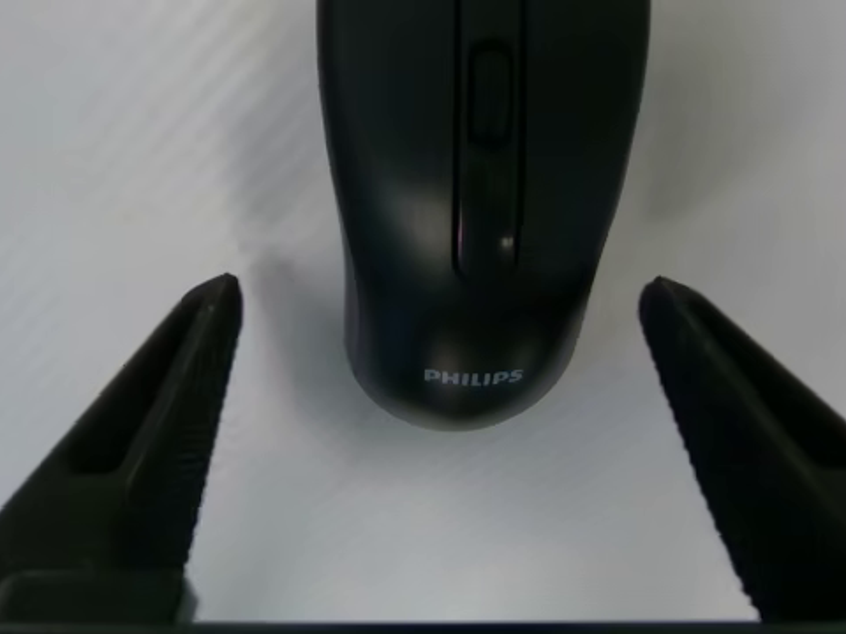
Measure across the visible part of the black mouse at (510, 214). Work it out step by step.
Actual size ≈ 5.2 cm
Edges: (341, 214), (612, 214)
Size in pixels = 612 - 341 = 271 px
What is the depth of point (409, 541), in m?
0.19
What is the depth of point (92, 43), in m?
0.12
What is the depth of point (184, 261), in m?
0.14
